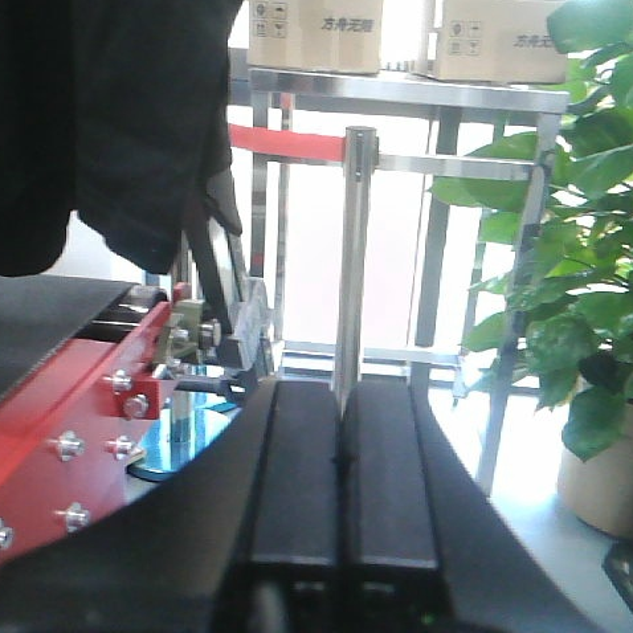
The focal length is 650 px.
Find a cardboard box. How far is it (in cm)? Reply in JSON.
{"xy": [299, 33], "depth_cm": 123.0}
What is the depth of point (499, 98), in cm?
121.7
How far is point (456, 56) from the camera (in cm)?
125.2
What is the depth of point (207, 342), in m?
0.625
